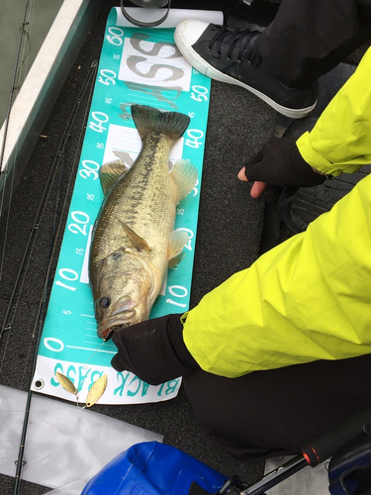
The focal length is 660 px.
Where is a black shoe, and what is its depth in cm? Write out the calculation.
Pixel: (239, 64)
Edges: (178, 25), (311, 110)
Size in pixels = √((311 - 178)² + (110 - 25)²) = 158 px
True size ≈ 29.4 cm
Distance from the camera = focal length · true size / size in pixels = 660 · 29.4 / 158 = 122.8 cm
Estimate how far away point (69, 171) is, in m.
1.145
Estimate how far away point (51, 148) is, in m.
1.164
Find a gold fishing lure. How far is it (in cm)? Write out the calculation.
Pixel: (96, 391)
Edges: (87, 406), (106, 375)
Size in pixels = √((106 - 87)² + (406 - 375)²) = 36 px
True size ≈ 5.5 cm
Distance from the camera = focal length · true size / size in pixels = 660 · 5.5 / 36 = 100.8 cm
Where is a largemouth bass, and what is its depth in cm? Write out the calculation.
Pixel: (139, 222)
Edges: (107, 339), (164, 113)
Size in pixels = √((164 - 107)² + (339 - 113)²) = 233 px
True size ≈ 37.0 cm
Distance from the camera = focal length · true size / size in pixels = 660 · 37.0 / 233 = 104.8 cm
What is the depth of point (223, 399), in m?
0.949
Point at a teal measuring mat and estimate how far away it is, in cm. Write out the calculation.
Pixel: (109, 142)
Edges: (82, 400), (156, 29)
Size in pixels = √((156 - 82)² + (400 - 29)²) = 378 px
True size ≈ 65.4 cm
Distance from the camera = focal length · true size / size in pixels = 660 · 65.4 / 378 = 114.2 cm
